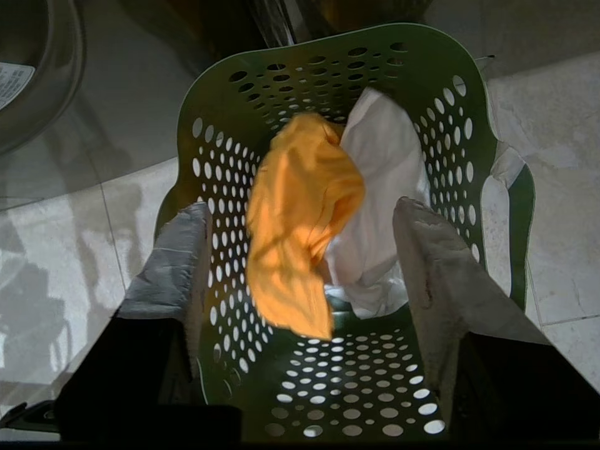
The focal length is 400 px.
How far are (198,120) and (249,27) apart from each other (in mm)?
105

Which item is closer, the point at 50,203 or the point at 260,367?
the point at 260,367

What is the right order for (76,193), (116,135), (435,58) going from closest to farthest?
1. (435,58)
2. (116,135)
3. (76,193)

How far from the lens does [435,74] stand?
0.408m

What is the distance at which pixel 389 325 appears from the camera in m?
0.650

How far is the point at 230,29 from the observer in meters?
0.365

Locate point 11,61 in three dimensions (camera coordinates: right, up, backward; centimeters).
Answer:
(-25.5, 14.5, -33.6)

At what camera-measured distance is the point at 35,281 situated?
0.751 metres

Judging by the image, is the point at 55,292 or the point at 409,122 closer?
the point at 409,122

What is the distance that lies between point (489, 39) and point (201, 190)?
362 mm

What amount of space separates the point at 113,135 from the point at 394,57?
1.175 feet

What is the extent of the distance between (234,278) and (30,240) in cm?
53.0

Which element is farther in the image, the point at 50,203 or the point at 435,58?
the point at 50,203

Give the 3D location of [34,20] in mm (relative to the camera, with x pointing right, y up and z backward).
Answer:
(-208, 160, -298)

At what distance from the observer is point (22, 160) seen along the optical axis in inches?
18.82

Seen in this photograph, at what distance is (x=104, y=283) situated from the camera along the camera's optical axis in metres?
0.737

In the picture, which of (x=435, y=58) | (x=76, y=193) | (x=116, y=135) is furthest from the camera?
(x=76, y=193)

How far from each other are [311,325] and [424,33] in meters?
0.289

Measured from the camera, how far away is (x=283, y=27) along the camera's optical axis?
371 mm

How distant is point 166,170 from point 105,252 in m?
0.195

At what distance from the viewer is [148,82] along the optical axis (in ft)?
1.361

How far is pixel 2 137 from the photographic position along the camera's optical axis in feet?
1.372

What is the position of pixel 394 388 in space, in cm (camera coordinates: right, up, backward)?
(10.9, -19.1, -47.9)
